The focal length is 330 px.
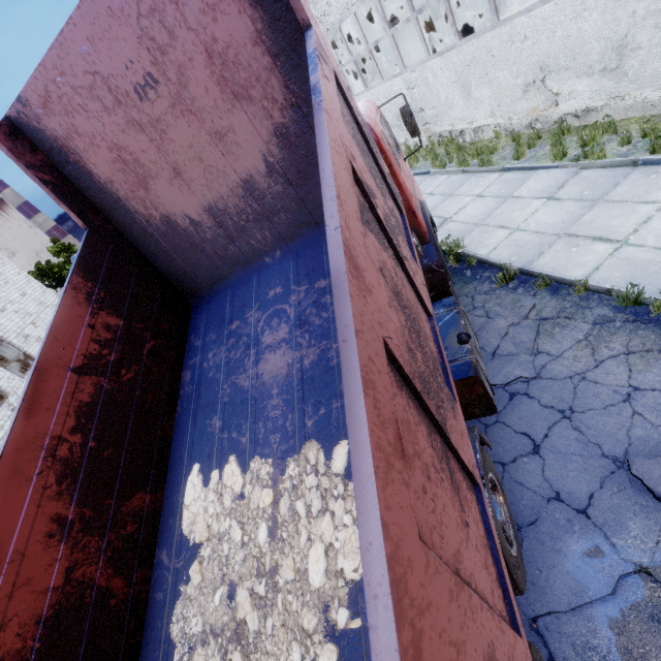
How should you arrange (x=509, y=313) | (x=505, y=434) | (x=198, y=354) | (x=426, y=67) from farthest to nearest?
(x=426, y=67) > (x=509, y=313) > (x=505, y=434) > (x=198, y=354)

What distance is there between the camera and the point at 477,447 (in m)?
3.03

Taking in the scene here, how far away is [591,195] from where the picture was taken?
6.42 m

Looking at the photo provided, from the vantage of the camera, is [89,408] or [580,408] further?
[580,408]

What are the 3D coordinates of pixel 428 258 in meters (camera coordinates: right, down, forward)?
(1.60, -1.17, 5.41)

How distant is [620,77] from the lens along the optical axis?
7020 millimetres

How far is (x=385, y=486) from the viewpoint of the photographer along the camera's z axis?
2.97ft

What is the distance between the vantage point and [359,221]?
1.62 metres

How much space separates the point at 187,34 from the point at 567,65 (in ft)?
29.7

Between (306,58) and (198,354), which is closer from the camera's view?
(306,58)

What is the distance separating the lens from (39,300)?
27562 millimetres

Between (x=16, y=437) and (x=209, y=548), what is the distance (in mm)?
1746

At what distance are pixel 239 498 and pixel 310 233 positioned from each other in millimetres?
2656

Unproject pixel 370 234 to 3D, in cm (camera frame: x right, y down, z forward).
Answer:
(22, -53, 184)

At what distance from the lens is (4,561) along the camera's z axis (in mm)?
2301

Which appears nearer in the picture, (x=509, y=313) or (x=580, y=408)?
(x=580, y=408)

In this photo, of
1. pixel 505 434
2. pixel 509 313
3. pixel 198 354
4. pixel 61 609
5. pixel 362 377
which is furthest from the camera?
pixel 509 313

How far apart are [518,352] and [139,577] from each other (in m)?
5.36

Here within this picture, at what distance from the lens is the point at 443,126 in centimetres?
1186

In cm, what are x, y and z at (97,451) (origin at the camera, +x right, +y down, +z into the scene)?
(-211, 110, 299)

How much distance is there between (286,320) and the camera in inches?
131

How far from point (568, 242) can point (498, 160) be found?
15.5 feet

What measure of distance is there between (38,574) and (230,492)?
55.2 inches
